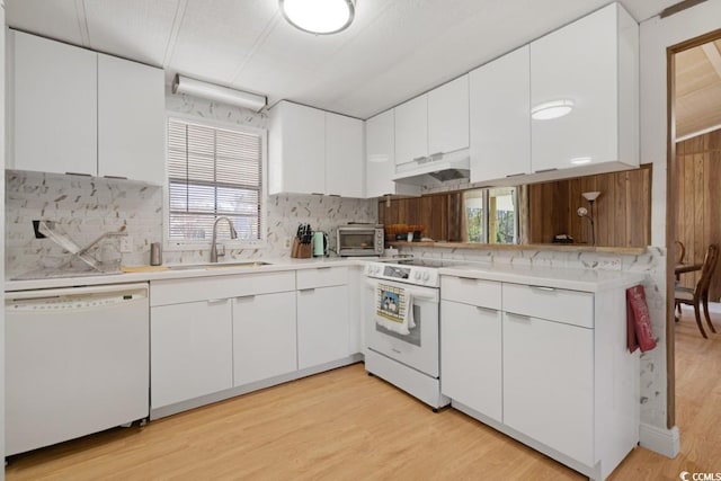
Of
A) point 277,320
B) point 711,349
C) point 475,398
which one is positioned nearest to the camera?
point 475,398

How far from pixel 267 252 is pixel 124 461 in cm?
184

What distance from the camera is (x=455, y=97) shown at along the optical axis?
2.63m

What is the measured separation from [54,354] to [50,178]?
1.24m

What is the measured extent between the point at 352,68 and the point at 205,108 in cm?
137

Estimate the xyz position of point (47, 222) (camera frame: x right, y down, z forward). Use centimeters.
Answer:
(-200, -12, 219)

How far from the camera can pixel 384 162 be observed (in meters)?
3.33

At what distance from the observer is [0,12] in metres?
1.05

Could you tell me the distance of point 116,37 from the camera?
83.3 inches

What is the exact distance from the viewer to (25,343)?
1761mm

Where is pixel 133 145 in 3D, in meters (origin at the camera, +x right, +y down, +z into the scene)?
(-1.57, -0.65, 2.36)

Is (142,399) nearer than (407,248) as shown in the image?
Yes

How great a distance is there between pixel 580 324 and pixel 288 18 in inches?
85.2

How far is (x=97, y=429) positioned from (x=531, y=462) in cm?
239

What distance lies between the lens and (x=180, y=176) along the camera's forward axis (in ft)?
9.46

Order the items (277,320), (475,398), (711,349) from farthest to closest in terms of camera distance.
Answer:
(711,349) > (277,320) > (475,398)

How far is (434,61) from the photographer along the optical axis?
2432 millimetres

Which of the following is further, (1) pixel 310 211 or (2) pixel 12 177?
(1) pixel 310 211

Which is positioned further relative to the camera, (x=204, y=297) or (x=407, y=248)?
(x=407, y=248)

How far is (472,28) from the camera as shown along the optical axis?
2.05 m

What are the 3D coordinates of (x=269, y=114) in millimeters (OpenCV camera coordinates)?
(-871, -1211, 3277)

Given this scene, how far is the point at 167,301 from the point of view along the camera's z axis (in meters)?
2.19

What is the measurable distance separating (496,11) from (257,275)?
2247mm
